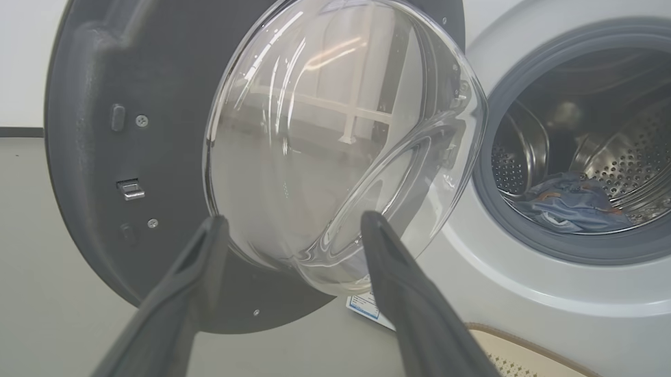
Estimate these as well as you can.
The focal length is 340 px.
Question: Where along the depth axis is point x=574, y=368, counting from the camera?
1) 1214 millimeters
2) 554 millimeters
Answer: 2

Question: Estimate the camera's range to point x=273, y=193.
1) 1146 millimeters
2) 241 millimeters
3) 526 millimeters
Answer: 2

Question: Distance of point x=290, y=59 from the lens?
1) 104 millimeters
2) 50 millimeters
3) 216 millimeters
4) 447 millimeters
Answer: 3

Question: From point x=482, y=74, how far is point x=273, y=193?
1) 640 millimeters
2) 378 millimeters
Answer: 2

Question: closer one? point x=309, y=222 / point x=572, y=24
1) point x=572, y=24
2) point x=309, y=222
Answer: 2

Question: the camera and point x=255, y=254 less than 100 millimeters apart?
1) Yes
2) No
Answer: 2

